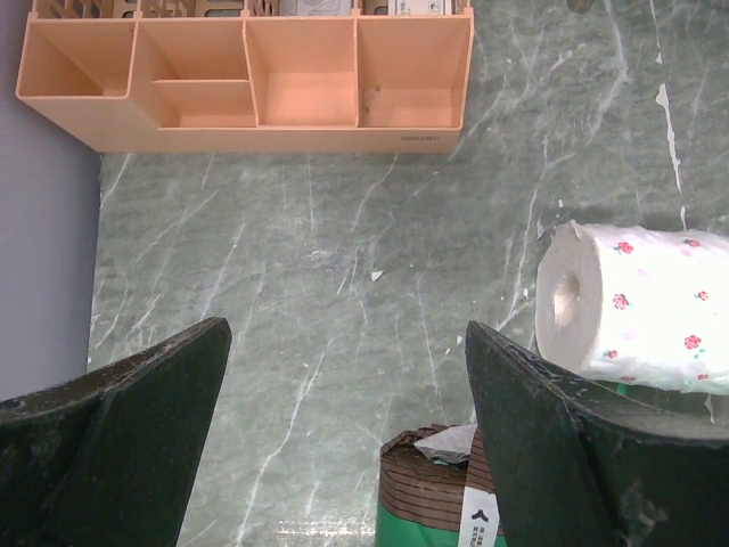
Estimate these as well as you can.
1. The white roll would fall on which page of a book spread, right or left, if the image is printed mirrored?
Left
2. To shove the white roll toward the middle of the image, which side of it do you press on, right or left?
Right
